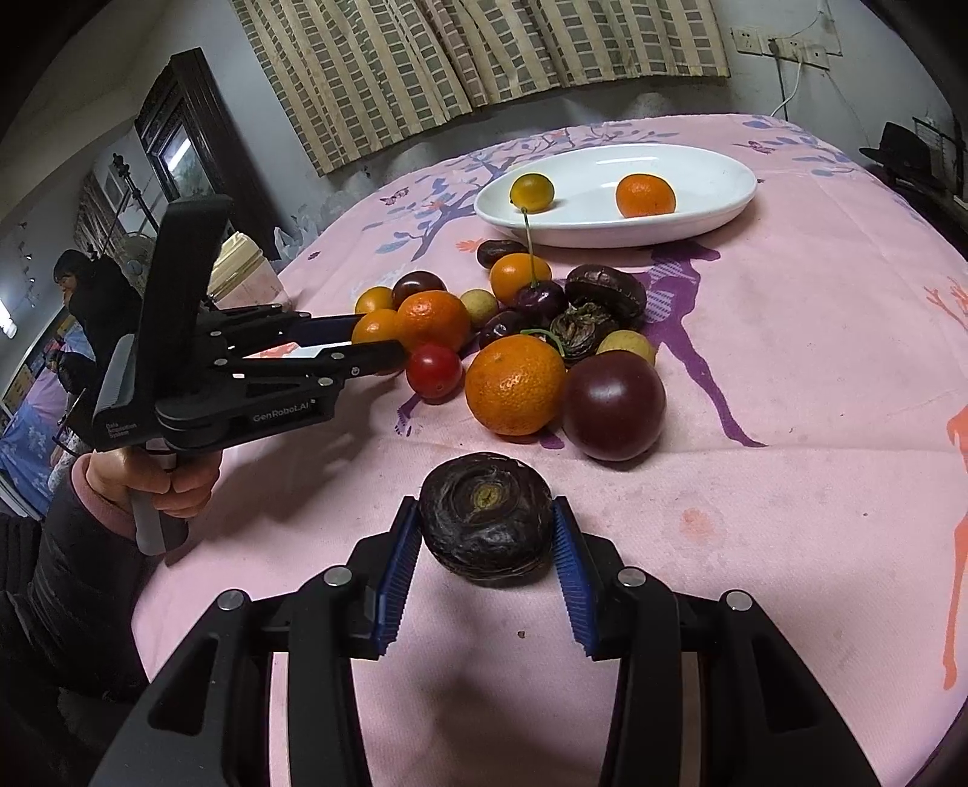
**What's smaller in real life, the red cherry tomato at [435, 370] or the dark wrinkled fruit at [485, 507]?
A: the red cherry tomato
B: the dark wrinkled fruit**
A

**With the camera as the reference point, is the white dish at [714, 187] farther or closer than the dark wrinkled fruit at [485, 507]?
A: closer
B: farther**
B

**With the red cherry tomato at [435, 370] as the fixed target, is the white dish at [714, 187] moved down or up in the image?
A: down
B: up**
A

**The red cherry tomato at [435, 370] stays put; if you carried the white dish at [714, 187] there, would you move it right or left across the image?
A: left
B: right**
A

